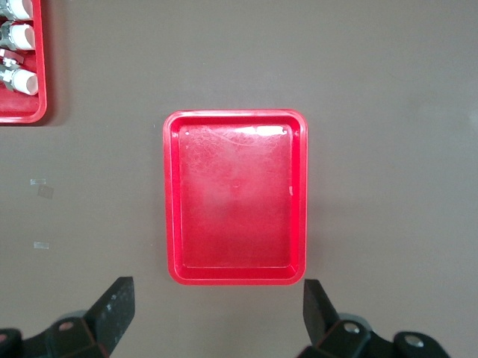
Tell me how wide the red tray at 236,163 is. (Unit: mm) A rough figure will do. Maybe 264 mm.
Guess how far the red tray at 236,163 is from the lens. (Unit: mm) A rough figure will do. It's 564 mm away.
